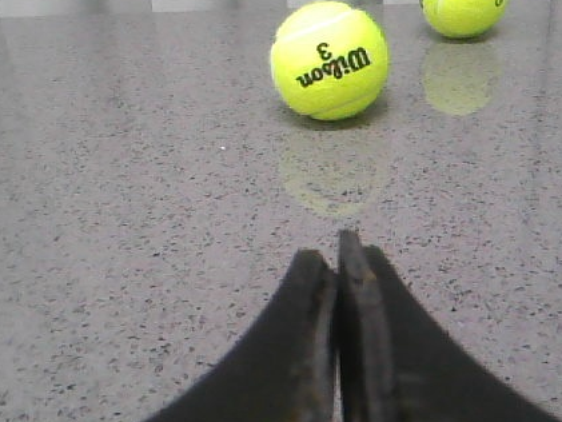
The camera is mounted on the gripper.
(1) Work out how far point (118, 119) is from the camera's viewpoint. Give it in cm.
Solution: 42.7cm from the camera.
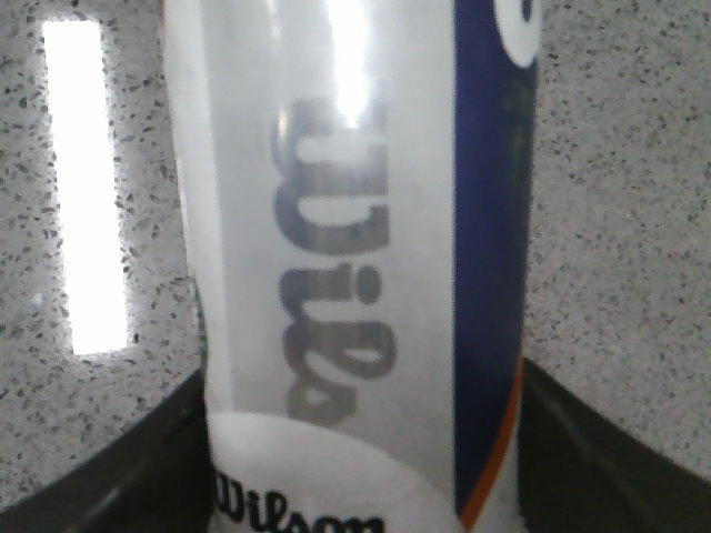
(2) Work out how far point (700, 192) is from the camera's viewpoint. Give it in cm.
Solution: 21.3cm from the camera.
